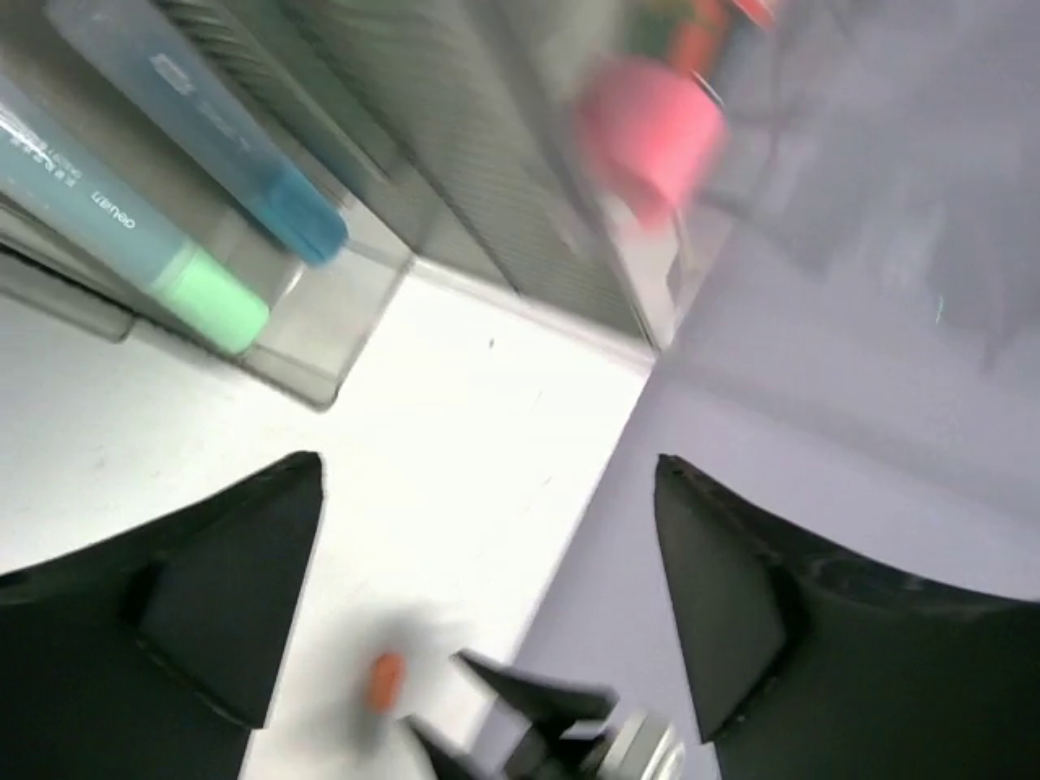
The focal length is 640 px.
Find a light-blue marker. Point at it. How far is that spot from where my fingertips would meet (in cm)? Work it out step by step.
Where the fingertips would meet: pixel (484, 468), depth ≈ 14.9 cm
Light-blue marker: pixel (195, 130), depth ≈ 19.6 cm
Forward = object depth - fingertip depth = 19.6 - 14.9 = 4.7 cm
Right of the fingertips ≈ -9.1 cm
Down from the fingertips ≈ -9.9 cm
Straight-line distance = √(forward² + right² + down²) = √(4.7² + (-9.1)² + (-9.9)²) = 14.2 cm
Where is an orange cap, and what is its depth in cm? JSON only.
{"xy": [384, 683], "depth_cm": 47.6}
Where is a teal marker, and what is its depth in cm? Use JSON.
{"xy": [114, 228], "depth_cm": 18.5}
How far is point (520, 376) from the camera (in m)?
0.492
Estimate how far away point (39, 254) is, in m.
0.190
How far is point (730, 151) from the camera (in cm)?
52.4
